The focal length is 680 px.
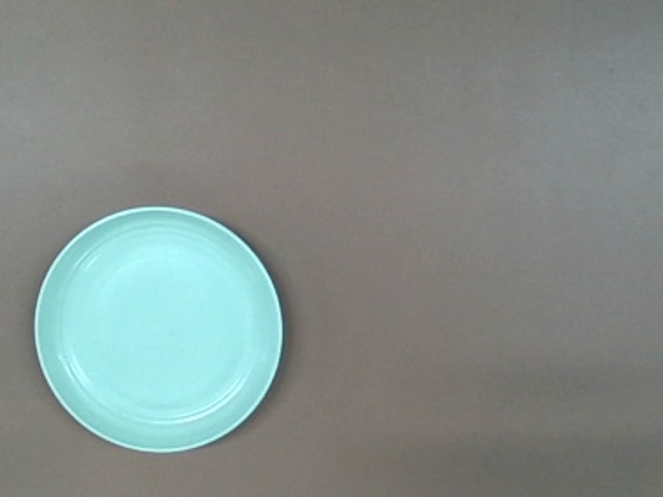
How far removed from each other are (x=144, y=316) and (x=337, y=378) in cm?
16.9

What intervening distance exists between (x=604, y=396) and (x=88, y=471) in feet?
1.453

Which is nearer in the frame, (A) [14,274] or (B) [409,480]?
(A) [14,274]

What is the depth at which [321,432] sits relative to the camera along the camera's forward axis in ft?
1.870

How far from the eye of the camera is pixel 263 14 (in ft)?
1.800

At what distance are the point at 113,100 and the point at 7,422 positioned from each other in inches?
11.28

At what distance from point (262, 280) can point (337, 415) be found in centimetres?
13.4

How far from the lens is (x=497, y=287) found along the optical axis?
57.7 cm

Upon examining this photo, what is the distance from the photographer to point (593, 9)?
572mm

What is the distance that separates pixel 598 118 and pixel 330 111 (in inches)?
8.40

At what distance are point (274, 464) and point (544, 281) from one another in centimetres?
27.1

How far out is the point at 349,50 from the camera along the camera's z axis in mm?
556

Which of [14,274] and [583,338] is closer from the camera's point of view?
[14,274]

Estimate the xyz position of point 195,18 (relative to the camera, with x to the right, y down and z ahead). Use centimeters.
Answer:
(-10.9, -18.2, 54.4)

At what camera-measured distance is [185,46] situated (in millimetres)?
544

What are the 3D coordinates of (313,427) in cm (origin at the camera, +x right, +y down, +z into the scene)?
(-1.6, 15.2, 56.9)

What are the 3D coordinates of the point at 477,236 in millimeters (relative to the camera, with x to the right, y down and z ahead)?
(117, -9, 573)

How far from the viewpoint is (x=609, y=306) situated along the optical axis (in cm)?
58.5

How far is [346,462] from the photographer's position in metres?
0.573

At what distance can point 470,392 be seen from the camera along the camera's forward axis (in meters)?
0.579

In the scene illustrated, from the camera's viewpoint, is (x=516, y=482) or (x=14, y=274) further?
(x=516, y=482)
